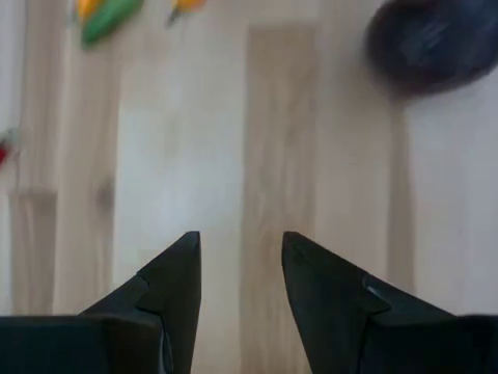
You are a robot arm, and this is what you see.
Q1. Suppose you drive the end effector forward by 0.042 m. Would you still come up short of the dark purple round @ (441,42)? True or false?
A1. True.

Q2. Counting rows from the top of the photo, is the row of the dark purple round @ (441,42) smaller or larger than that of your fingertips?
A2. The row number is smaller for the dark purple round @ (441,42).

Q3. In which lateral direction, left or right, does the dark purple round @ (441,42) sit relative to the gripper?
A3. Easy: right.

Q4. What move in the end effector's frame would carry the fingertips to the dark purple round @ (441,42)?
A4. Move 0.097 m to the right, 0.067 m up and 0.073 m forward.

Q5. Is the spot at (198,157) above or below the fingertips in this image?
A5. The spot at (198,157) appears above the fingertips in the image.

